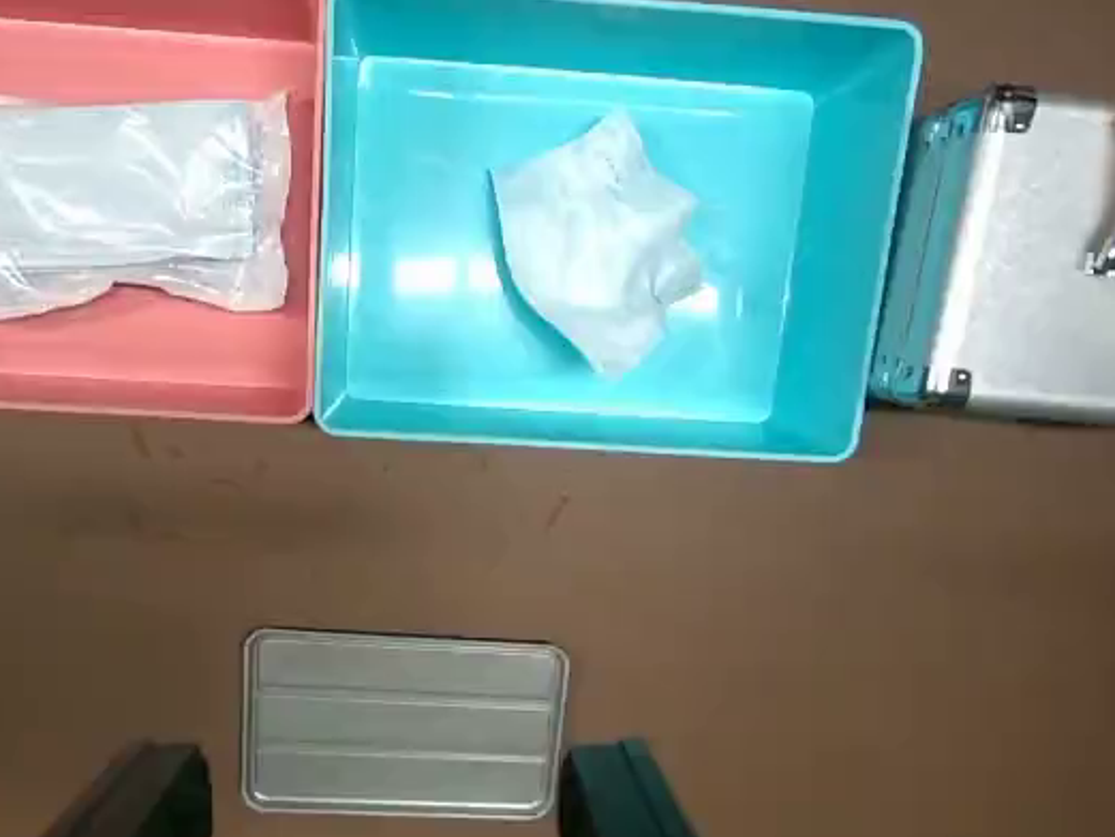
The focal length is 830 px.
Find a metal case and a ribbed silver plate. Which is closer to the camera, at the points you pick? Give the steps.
Metal case: pixel (1013, 257), depth ≈ 41.4 cm
Ribbed silver plate: pixel (405, 722), depth ≈ 61.7 cm
Comparison: 41.4 < 61.7
Closer to the camera: metal case
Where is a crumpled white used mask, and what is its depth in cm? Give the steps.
Location: (598, 240)
Edge pixels: (532, 156), (664, 315)
Apparent span = √((664 − 532)² + (315 − 156)²) = 207 px
Real span ≈ 13.4 cm
Distance = focal length × real span ÷ apparent span = 830 × 13.4 ÷ 207 = 53.7 cm
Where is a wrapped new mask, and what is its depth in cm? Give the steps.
Location: (101, 206)
Edge pixels: (99, 104), (100, 295)
Apparent span = √((100 − 99)² + (295 − 104)²) = 191 px
Real span ≈ 11.2 cm
Distance = focal length × real span ÷ apparent span = 830 × 11.2 ÷ 191 = 48.7 cm
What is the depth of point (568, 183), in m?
0.53
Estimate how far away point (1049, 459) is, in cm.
59.8
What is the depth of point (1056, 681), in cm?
63.7
